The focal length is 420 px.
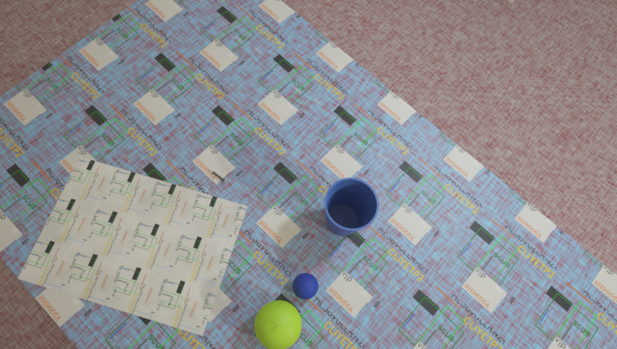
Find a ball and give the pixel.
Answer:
[305,286]

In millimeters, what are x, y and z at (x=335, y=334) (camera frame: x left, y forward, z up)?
(-42, 647, -244)

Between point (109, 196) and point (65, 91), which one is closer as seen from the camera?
point (109, 196)

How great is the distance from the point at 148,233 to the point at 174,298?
112mm

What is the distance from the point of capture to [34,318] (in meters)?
1.184

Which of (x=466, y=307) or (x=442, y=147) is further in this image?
(x=442, y=147)

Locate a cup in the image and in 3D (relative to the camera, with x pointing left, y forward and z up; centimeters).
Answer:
[350, 206], at (-7.0, 70.8, -5.3)

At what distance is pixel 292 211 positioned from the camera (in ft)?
2.318

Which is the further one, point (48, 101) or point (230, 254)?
point (48, 101)

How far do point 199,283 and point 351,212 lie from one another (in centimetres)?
26.8

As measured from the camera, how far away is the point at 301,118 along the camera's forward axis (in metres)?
0.765

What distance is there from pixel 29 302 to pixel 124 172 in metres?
0.775

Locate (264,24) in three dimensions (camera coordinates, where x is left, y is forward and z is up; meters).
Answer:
(0.086, 0.827, 0.294)

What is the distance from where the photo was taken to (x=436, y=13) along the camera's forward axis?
1622 mm

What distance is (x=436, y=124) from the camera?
1463 mm

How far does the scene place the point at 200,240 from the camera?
682 mm

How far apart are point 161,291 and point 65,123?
13.54 inches

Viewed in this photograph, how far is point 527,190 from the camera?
1.402 metres

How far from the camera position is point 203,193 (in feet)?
2.321
